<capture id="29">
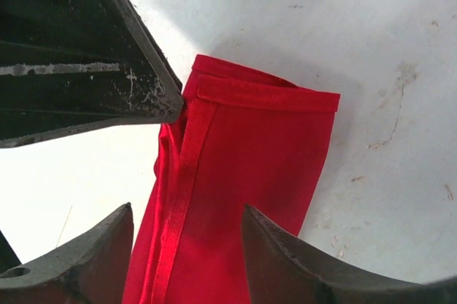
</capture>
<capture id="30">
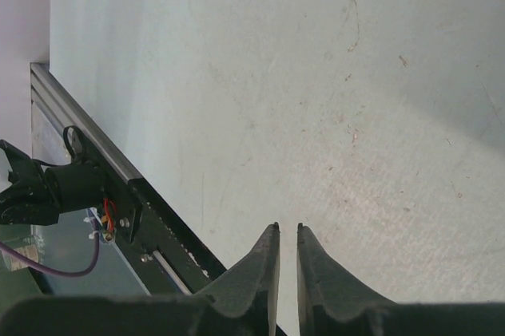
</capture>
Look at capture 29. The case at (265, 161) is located 0.04 m from the end effector's fingertips.
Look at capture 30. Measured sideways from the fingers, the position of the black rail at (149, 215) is 0.18 m to the left.
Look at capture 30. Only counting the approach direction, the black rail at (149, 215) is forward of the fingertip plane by 0.17 m.
